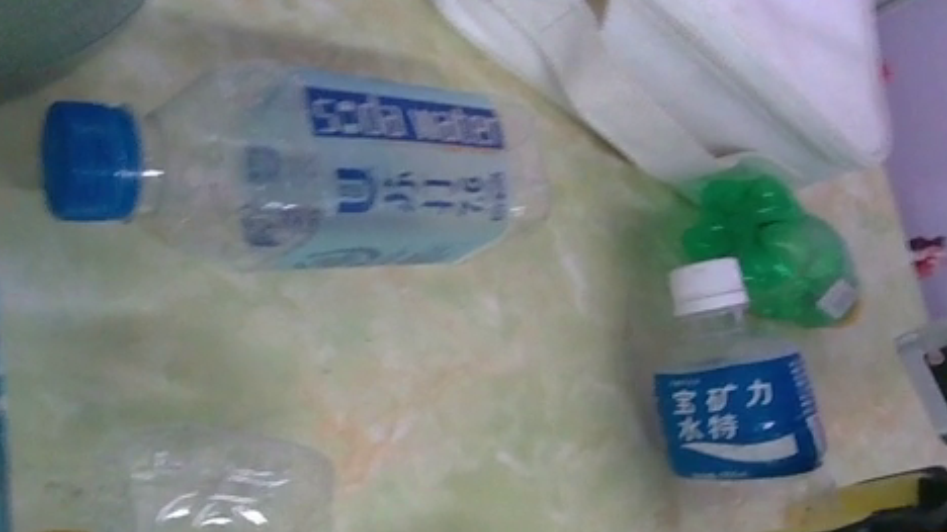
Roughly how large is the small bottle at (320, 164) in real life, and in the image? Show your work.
True span ≈ 15.8 cm
Opposite edges: (43, 164), (539, 164)
Span in pixels = 539 − 43 = 496 px
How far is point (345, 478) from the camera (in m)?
0.27
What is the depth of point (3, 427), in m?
0.17
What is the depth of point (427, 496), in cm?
28.6
